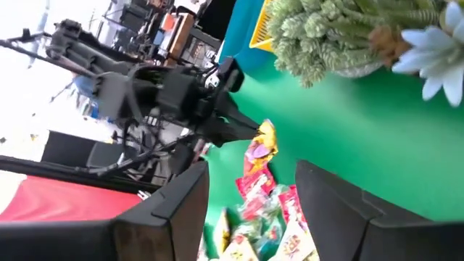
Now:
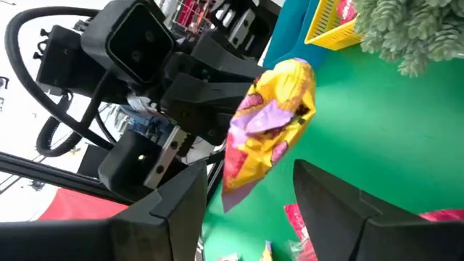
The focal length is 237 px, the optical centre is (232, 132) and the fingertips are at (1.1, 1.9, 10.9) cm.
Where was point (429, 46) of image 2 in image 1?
[308, 73]
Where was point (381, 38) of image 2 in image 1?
[284, 64]
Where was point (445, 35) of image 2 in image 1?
[314, 68]
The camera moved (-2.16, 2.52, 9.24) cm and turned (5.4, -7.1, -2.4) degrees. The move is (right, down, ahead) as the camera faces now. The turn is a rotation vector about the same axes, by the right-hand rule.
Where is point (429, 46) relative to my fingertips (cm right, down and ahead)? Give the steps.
In image 1: (308, 73)
Lens distortion: small
Corrected for the turn = (308, 73) rotated by (-5.4, 7.1, 2.4) degrees = (342, 98)
Parallax in x = 342 - 429 = -87 px
Pixels from centre = 342 - 232 = 110 px
Depth = (focal length · move right - pixels from centre · move ahead) / parallax = (237 · (-2.16) - 110 · 9.24) / (-87) = (-511.92 - 1016.4) / (-87) = -1528.32 / (-87) = 17.6 cm
Right of the camera ≈ 14.8 cm
Down from the camera ≈ -6.5 cm
Offset = (right, down, depth) - fingertips = (14.8, -6.5, 17.6) - (1.1, 1.9, 10.9) = (13.7, -8.4, 6.7) cm
Between the fingers? no
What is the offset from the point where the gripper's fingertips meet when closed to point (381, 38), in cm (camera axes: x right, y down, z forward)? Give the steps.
In image 1: (284, 64)
Lens distortion: small
Corrected for the turn = (284, 64) rotated by (-5.4, 7.1, 2.4) degrees = (317, 88)
Parallax in x = 317 - 381 = -64 px
Pixels from centre = 317 - 232 = 85 px
Depth = (focal length · move right - pixels from centre · move ahead) / parallax = (237 · (-2.16) - 85 · 9.24) / (-64) = (-511.92 - 785.4) / (-64) = -1297.32 / (-64) = 20.3 cm
Right of the camera ≈ 12.9 cm
Down from the camera ≈ -8.2 cm
Offset = (right, down, depth) - fingertips = (12.9, -8.2, 20.3) - (1.1, 1.9, 10.9) = (11.8, -10.1, 9.4) cm
Between the fingers? no
